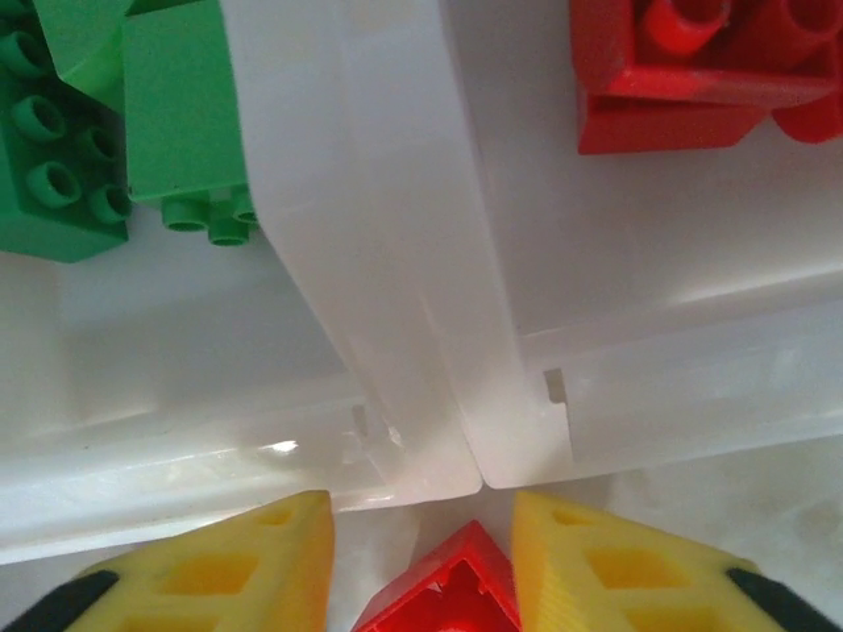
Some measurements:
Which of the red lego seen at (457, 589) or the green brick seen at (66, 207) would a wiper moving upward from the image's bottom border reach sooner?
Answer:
The red lego
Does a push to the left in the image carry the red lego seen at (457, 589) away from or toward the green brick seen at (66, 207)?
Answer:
Toward
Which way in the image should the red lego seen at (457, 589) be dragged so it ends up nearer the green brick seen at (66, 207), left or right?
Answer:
Left
